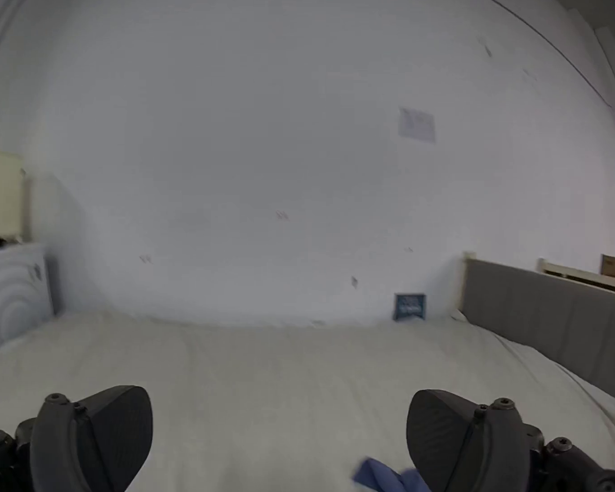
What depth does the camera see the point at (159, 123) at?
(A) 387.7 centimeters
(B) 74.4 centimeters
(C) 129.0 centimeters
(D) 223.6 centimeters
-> (B)
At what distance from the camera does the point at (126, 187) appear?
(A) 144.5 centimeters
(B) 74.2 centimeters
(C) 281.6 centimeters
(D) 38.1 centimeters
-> (B)
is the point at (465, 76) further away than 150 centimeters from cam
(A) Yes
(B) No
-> (B)
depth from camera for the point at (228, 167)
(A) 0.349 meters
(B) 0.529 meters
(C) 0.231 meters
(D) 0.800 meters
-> (D)
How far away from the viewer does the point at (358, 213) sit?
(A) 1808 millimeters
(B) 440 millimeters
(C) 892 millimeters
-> (C)
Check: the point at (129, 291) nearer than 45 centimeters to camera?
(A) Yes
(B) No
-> (B)
